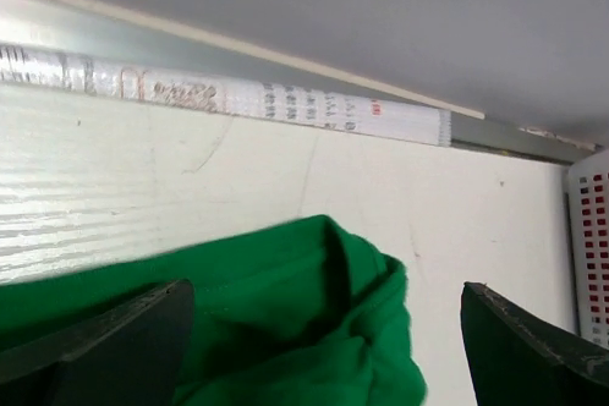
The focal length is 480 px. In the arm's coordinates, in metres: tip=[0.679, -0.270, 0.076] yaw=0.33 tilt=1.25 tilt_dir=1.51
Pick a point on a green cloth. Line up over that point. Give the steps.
Green cloth: pixel (300, 391)
Where the gripper would land: (239, 297)
Offset right in the image ≈ 0.019 m
Offset up in the image ≈ -0.034 m
Image right, in the arm's axes = (cos(yaw), sin(yaw)) = (cos(0.33), sin(0.33)) = (0.946, 0.324)
Image up, in the arm's axes = (-sin(yaw), cos(yaw)) = (-0.324, 0.946)
Move = offset right · image right + offset up · image up = 0.019 · (0.946, 0.324) + (-0.034) · (-0.324, 0.946) = (0.029, -0.026) m
Target = tip + move = (0.679, -0.270) + (0.029, -0.026) = (0.708, -0.296) m
Distance to move = √(0.029² + (-0.026)²) = 0.039 m
Already lined up (within 0.02 m)? 0.039 ≥ 0.02, so no
